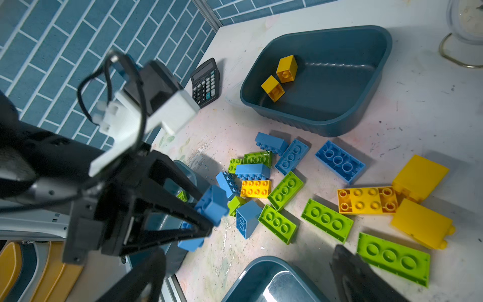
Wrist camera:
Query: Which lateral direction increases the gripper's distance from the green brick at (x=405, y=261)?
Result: Left
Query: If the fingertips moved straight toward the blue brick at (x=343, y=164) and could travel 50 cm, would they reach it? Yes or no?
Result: Yes
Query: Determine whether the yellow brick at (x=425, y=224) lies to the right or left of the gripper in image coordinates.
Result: Right
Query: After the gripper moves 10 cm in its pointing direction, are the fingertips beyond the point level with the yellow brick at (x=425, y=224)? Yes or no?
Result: Yes
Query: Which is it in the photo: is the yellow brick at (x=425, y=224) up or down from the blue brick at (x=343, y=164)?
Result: Down
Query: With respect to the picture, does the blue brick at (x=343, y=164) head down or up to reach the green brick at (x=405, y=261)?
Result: Down
